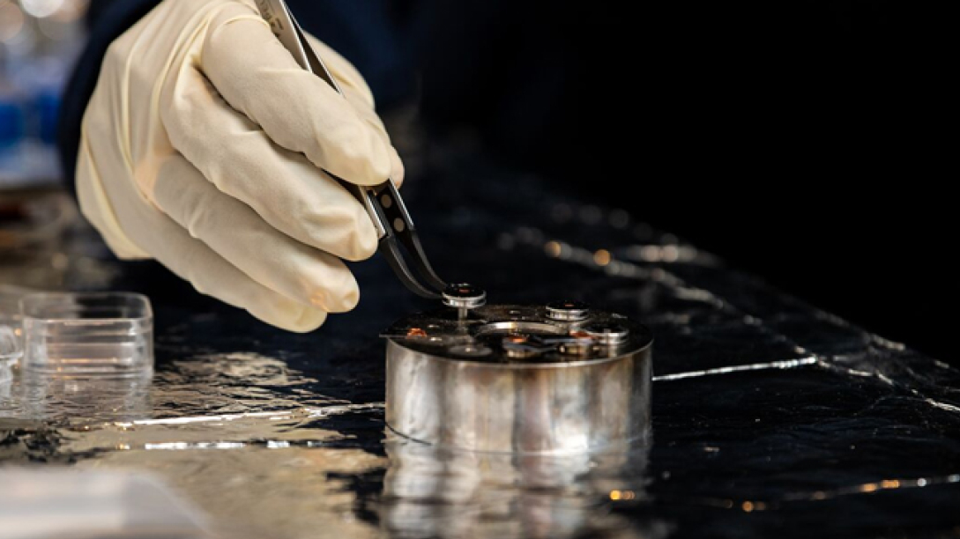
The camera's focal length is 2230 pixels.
Is the stainless steel cylinder in excess of 0.9m from the lens? Return JSON. -> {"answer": false}
Is the surface at x=97, y=175 in excess of 0.4m from the lens? Return JSON. -> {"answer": true}
Is the surface at x=283, y=478 in excess of 1m from the lens? Return JSON. -> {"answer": false}
Is the surface at x=18, y=530 in excess of 0.29m from the lens? Return JSON. -> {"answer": true}
Is the surface at x=60, y=321 in excess of 2m from the lens? Return JSON. -> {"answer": false}
